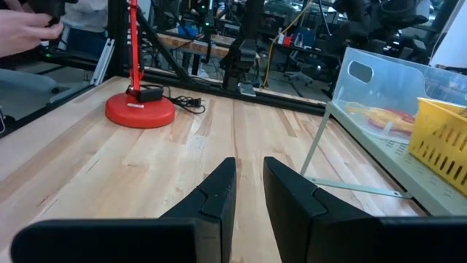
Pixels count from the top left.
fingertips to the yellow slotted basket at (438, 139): 229 millimeters.
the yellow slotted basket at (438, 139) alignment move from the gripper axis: 193 millimeters right, then 35 millimeters down.
